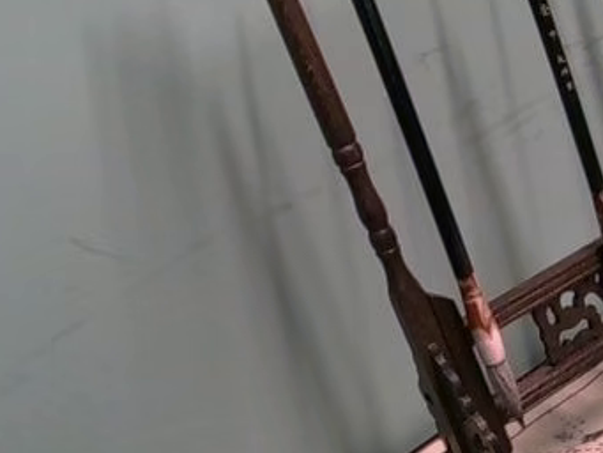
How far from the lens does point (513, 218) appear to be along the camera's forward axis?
523mm

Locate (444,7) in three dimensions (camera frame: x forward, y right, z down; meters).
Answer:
(0.477, 0.101, -0.154)

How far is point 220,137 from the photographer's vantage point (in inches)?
18.00

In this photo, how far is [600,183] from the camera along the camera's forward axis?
396 millimetres

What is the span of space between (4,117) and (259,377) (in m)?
0.233

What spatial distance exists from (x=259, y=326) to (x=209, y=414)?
0.222 ft

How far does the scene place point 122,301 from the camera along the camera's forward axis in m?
0.455

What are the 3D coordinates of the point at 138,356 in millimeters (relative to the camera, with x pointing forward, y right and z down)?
(463, -105, 84)

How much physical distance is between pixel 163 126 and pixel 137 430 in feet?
0.654

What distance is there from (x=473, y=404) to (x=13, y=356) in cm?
27.7

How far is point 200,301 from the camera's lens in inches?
18.49

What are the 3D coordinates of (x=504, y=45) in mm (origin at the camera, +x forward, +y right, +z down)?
(498, 150, -133)

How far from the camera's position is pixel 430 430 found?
0.535 m

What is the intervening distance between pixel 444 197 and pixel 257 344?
0.586 ft

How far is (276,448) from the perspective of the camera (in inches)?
19.76

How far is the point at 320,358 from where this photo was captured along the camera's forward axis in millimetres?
501

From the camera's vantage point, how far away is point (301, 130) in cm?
47.0

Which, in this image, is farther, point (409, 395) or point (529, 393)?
point (409, 395)

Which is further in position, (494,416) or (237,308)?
(237,308)

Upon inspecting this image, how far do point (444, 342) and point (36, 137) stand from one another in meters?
0.268
